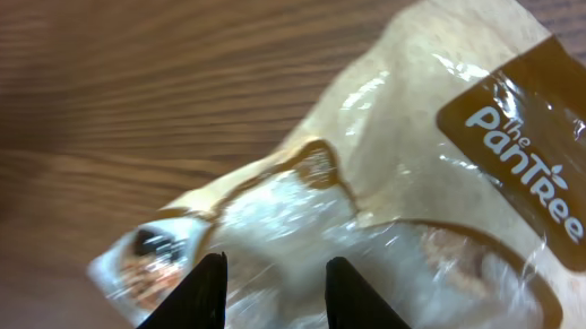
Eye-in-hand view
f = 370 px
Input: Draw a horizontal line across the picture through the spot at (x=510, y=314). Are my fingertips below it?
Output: No.
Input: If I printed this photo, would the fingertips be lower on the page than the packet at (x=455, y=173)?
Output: Yes.
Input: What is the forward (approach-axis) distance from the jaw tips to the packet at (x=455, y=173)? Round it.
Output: The packet at (x=455, y=173): 0.07 m.
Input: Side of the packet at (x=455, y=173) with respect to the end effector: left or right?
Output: Looks like right.
